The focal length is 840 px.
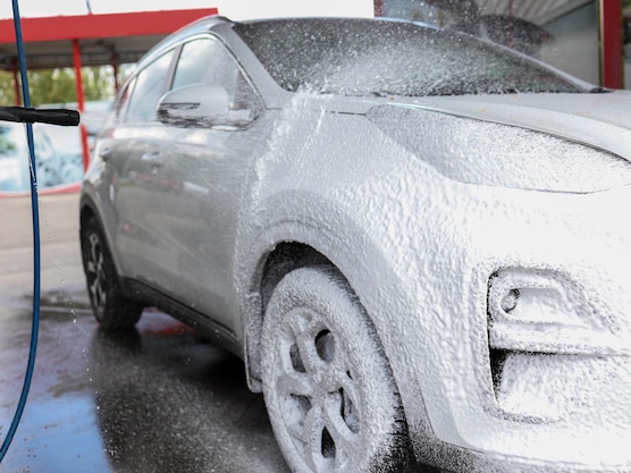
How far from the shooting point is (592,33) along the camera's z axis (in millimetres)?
7417

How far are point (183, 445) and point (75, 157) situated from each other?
18.0 m

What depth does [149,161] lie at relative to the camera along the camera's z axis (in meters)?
3.68

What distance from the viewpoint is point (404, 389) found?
2.02 metres

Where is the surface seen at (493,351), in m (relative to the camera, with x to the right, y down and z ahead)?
(0.40, 0.26, 1.90)

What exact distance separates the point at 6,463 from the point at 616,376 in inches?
87.7

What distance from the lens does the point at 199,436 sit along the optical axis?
3.25 m

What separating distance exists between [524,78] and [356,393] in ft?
5.55

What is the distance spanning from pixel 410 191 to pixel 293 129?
695 millimetres

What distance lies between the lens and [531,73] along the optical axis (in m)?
3.47

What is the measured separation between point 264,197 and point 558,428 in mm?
1190

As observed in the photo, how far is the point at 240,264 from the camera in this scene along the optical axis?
111 inches

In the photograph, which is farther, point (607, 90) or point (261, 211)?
point (607, 90)

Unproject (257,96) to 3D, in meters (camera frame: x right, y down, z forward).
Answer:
(-0.20, -0.49, 2.92)

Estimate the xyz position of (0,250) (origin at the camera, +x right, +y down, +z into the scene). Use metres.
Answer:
(-3.67, 0.16, 9.79)

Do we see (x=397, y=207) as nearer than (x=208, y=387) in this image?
Yes

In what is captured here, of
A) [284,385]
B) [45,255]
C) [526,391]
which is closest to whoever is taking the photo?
[526,391]

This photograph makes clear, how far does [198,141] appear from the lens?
3244 millimetres

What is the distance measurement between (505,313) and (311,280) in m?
0.66

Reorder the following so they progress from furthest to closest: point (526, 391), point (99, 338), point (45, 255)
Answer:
point (45, 255) → point (99, 338) → point (526, 391)

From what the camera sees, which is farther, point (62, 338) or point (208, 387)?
point (62, 338)

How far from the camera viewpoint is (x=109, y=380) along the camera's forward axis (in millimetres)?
4003

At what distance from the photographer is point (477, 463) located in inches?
75.1
